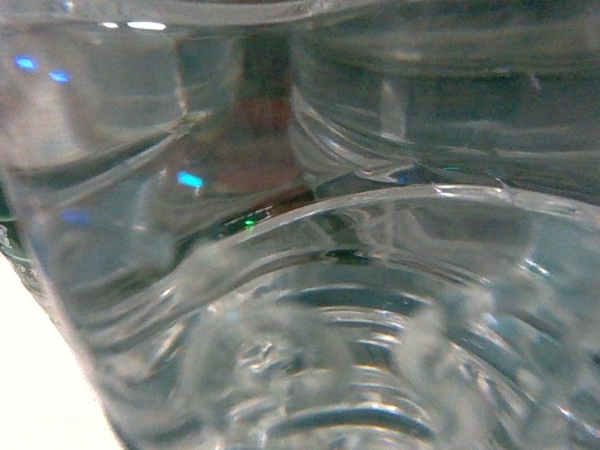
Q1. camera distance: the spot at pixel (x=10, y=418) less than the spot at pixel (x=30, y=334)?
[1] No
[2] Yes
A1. [2]

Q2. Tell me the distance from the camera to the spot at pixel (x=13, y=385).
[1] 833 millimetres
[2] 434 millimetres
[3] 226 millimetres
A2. [3]

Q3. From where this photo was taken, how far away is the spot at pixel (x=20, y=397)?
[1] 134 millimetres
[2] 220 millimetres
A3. [2]

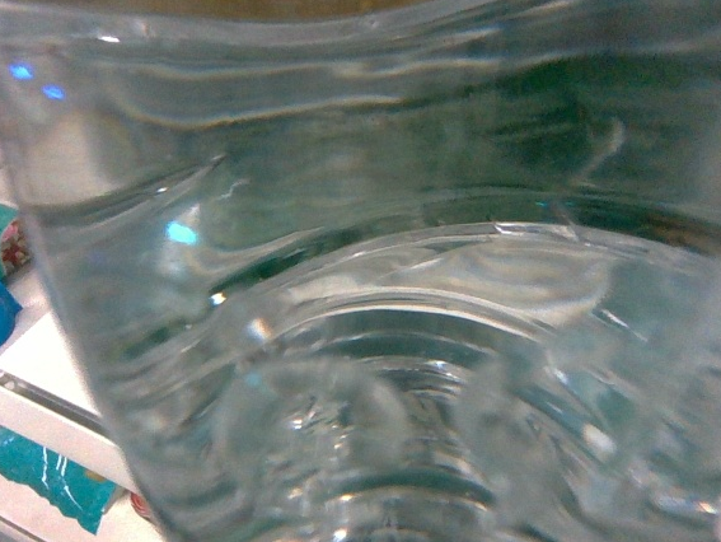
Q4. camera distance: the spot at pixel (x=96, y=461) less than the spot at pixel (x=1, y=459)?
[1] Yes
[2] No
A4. [1]

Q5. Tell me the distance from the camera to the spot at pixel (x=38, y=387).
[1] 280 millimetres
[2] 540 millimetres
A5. [1]

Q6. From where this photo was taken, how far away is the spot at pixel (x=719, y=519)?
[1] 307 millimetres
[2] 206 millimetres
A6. [2]

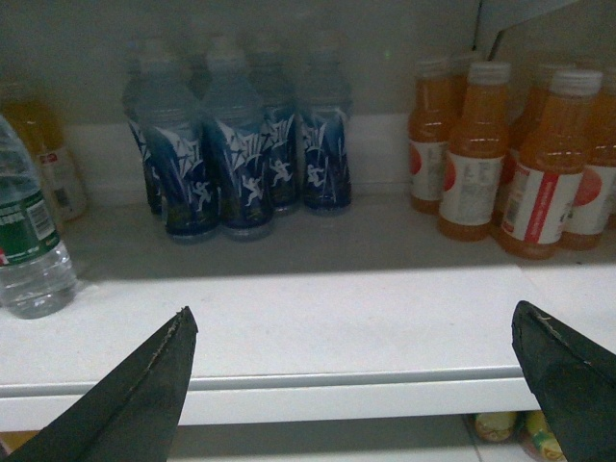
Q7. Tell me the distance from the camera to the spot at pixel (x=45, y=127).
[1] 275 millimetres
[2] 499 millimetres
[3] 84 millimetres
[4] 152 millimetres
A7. [2]

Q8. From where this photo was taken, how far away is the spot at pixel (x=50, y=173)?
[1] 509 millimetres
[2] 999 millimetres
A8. [1]

